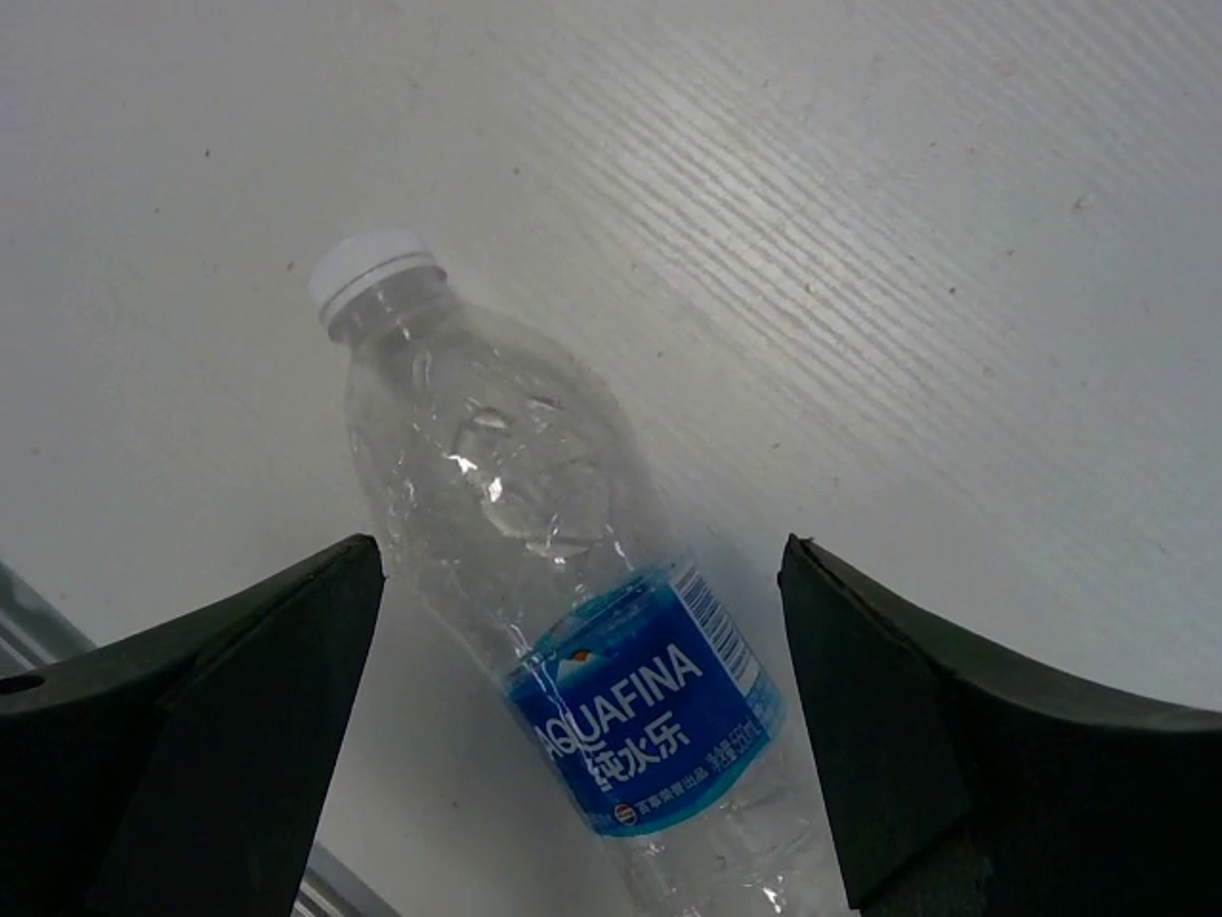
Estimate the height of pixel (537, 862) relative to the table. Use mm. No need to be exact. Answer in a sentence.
Its height is 0 mm.
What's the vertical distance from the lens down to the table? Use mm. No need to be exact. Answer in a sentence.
The camera is at 210 mm.
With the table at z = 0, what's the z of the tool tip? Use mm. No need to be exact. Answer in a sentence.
The drop is 64 mm.
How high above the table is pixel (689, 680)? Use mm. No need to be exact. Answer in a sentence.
It's 57 mm up.
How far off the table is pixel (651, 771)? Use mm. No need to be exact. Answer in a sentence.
Its height is 62 mm.
